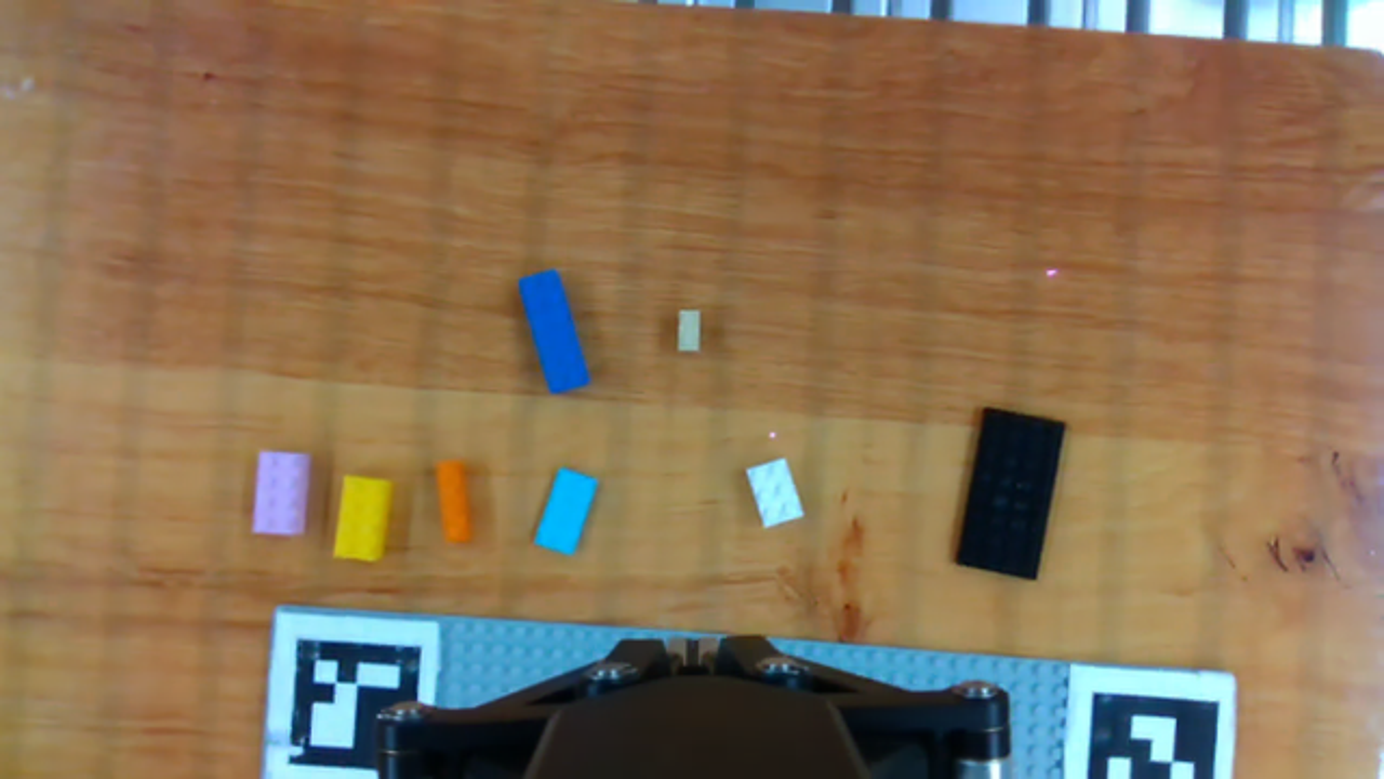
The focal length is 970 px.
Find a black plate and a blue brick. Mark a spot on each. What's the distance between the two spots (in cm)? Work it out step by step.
Black plate: pixel (1010, 492), depth: about 39.1 cm
Blue brick: pixel (552, 334), depth: about 39.0 cm
Gap in the image plane: about 19.4 cm
Depth gap = 39.1 - 39.0 = 0.1 cm
Straight-line distance = sqrt(gap in the image plane^2 + depth gap^2) = sqrt(19.4^2 + 0.1^2) = 19.4 cm
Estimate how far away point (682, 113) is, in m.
0.402
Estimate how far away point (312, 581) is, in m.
0.399
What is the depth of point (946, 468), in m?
0.396
